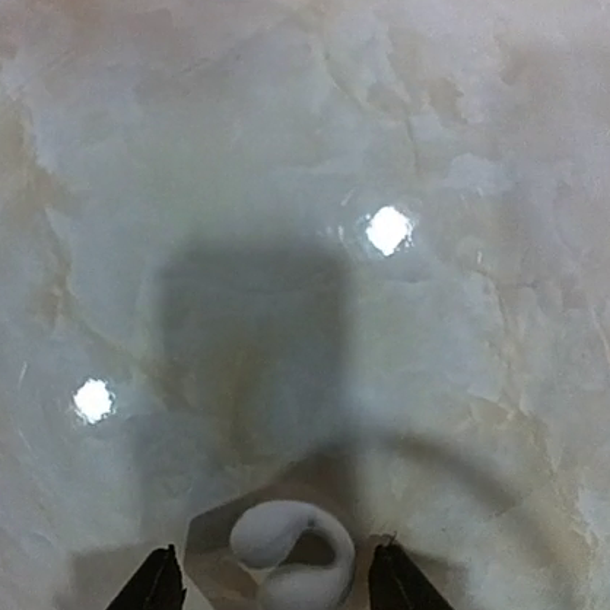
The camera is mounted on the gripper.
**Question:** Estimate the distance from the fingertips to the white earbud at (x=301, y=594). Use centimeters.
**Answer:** Around 0.8 cm to the white earbud at (x=301, y=594).

